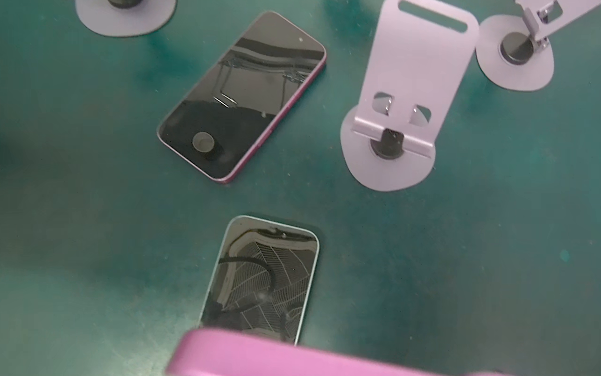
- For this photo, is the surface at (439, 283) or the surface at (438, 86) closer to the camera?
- the surface at (438, 86)
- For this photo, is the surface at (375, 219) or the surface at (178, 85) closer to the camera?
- the surface at (375, 219)
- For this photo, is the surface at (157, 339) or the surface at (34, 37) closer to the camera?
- the surface at (157, 339)
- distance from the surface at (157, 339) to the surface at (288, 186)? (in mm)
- 140 mm
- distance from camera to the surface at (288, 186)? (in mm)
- 270 mm
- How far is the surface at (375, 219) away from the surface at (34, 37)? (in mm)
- 324 mm
